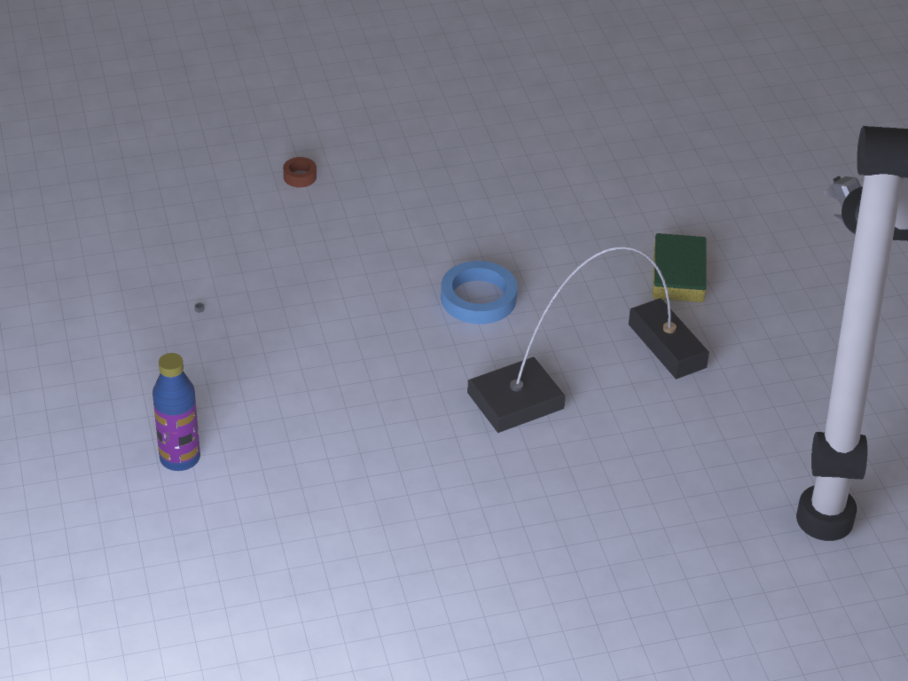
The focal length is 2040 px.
Pixel x=159, y=438 — depth in meters? Format: JSON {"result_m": 2.59}
How far from the camera would you say the bottle @ x=176, y=415 is in meters? Format: JSON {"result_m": 2.55}
dist the sponge @ x=680, y=267 to the bottle @ x=176, y=415 in meters? Format: JSON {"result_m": 0.78}
Check whether pixel x=121, y=384 lies at a greater depth than pixel x=242, y=51. Format: JSON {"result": false}
Please report the distance between the lens and the sponge @ x=680, y=267. Use meters. Format: JSON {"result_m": 2.89}
